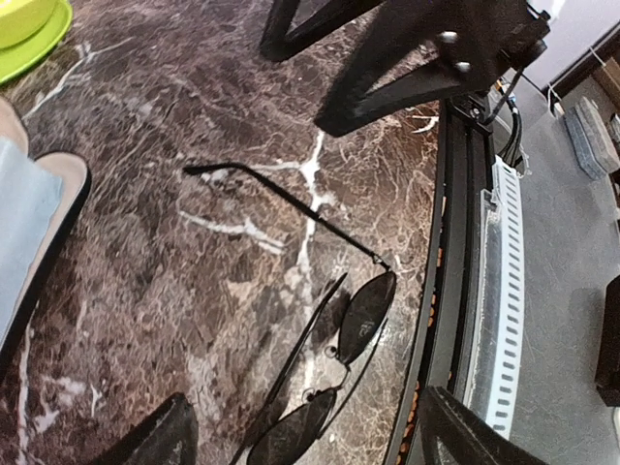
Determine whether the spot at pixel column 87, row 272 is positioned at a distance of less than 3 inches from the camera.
No
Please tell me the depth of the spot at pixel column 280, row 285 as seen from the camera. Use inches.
8.0 inches
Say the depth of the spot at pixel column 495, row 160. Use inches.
13.4 inches
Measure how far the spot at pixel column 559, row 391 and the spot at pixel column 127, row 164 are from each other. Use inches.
17.4 inches
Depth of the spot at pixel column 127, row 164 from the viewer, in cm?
19.9 centimeters
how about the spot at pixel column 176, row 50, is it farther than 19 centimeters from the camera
Yes
